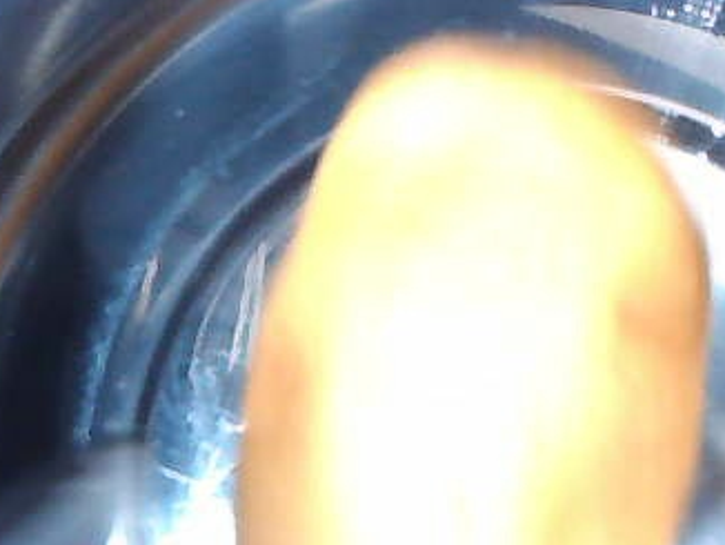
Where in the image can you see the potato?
[474, 468]

